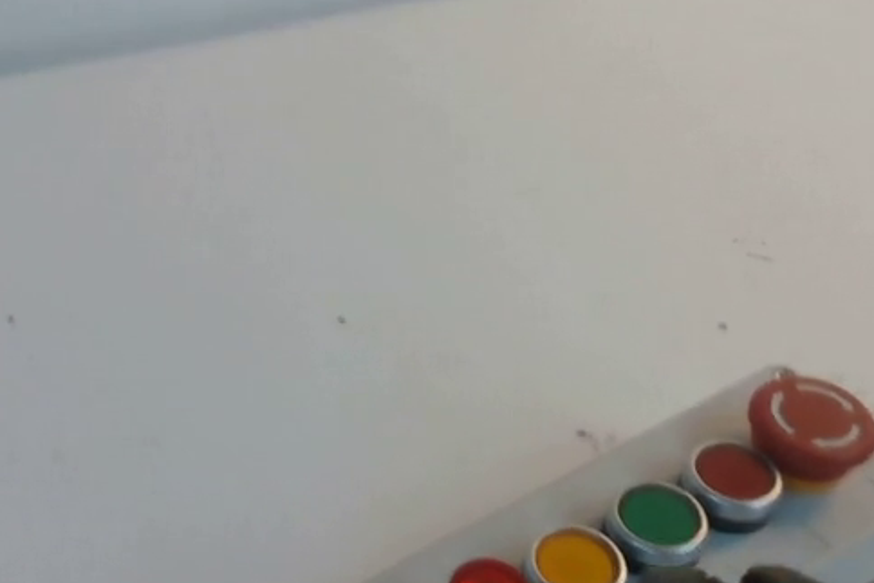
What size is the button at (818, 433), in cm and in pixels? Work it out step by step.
Actual size ≈ 3.8 cm
Edge pixels: (767, 383), (852, 467)
Size in pixels = sqrt((852 - 767)^2 + (467 - 383)^2) = 120 px
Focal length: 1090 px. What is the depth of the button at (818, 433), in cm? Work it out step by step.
Depth = focal length * actual size / size in pixels = 1090 * 3.8 / 120 = 34.5 cm
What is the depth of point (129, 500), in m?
0.443
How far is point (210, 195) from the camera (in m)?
0.587
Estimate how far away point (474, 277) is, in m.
0.536
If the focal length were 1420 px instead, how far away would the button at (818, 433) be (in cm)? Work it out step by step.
Depth = focal length * actual size / size in pixels = 1420 * 3.8 / 120 = 45.0 cm
